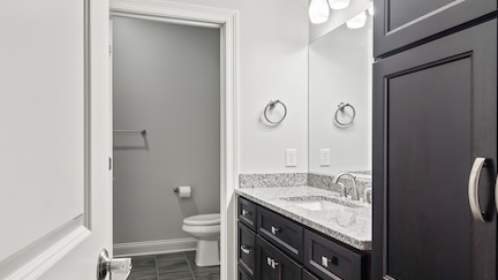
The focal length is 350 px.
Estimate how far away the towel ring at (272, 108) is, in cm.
260.4
